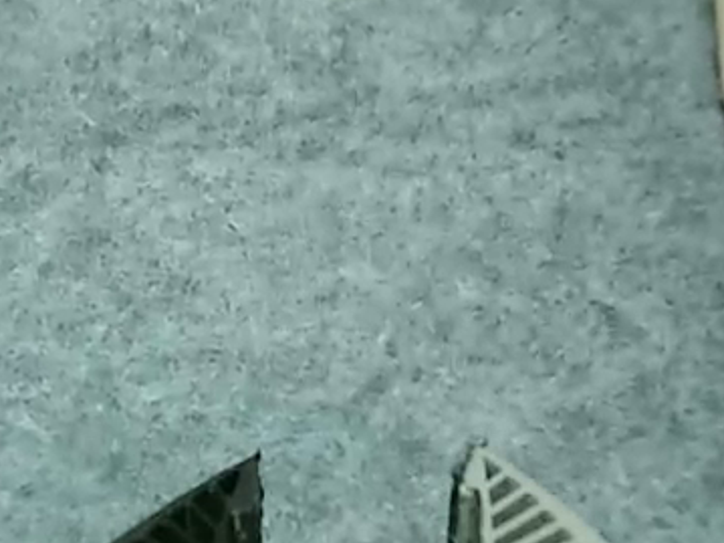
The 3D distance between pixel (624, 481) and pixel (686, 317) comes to 0.025 m.
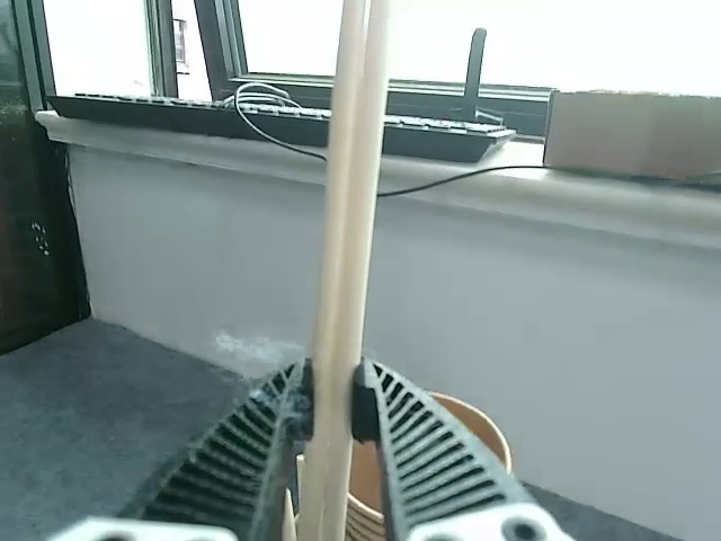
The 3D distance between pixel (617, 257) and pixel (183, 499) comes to 0.350 m.
